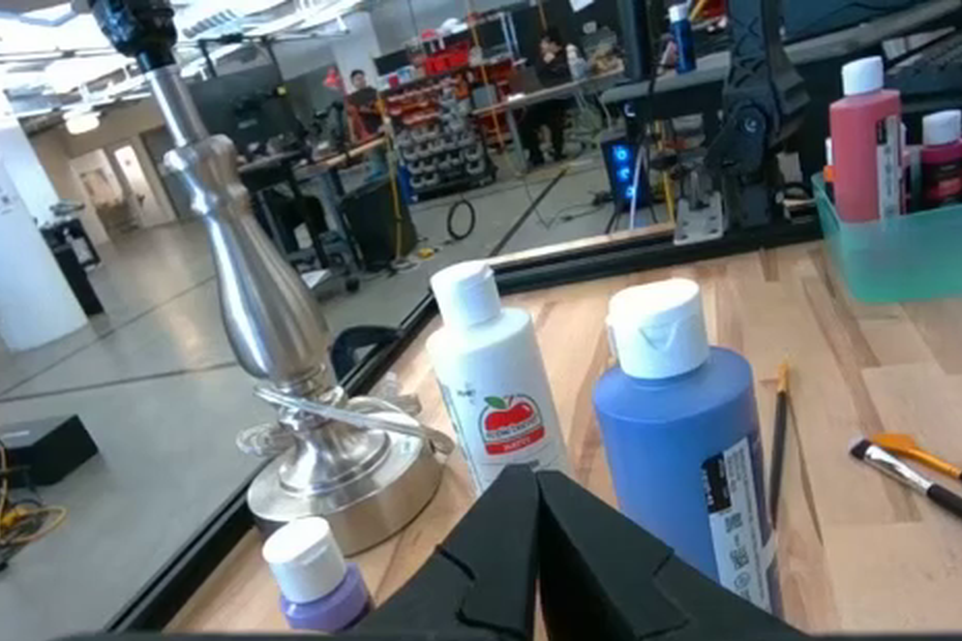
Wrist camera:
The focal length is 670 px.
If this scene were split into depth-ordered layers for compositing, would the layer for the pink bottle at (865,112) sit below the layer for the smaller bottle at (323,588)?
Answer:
Yes
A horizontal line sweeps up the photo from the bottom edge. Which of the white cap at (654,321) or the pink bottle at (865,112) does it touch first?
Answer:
The white cap
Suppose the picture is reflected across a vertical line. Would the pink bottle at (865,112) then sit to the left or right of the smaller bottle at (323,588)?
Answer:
Left
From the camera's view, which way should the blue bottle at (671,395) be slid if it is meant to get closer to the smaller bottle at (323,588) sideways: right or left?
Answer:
Left
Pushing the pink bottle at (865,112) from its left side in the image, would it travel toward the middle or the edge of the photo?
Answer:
The edge
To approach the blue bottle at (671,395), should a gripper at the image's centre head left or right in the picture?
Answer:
Right
